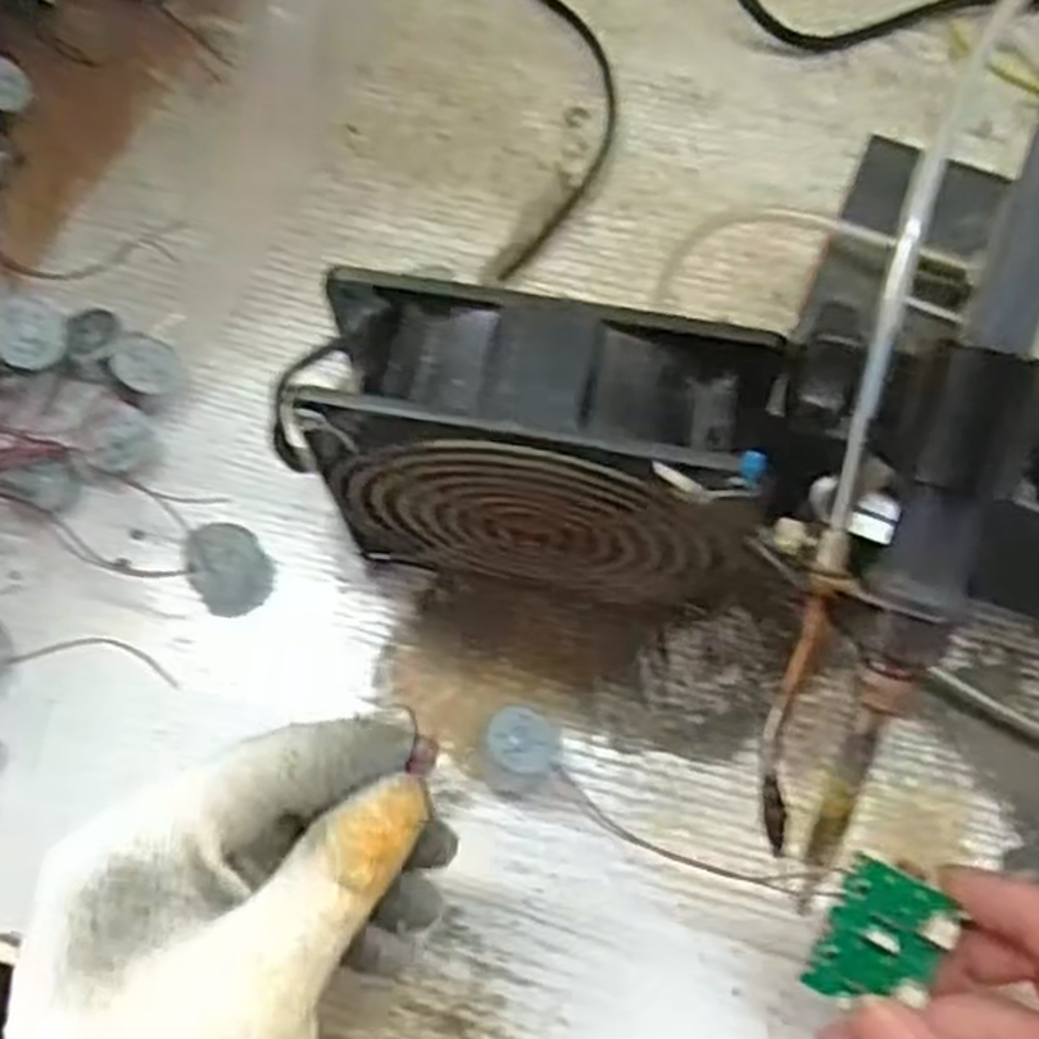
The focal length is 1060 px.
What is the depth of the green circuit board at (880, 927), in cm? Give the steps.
Edges: (892, 865), (831, 998)
True size ≈ 3.9 cm
Size in pixels = √((892 - 831)² + (998 - 865)²) = 146 px
Depth = focal length · true size / size in pixels = 1060 · 3.9 / 146 = 28.3 cm
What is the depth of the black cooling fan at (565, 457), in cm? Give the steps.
Edges: (295, 425), (764, 499)
True size ≈ 14.0 cm
Size in pixels = √((764 - 295)² + (499 - 425)²) = 475 px
Depth = focal length · true size / size in pixels = 1060 · 14.0 / 475 = 31.2 cm
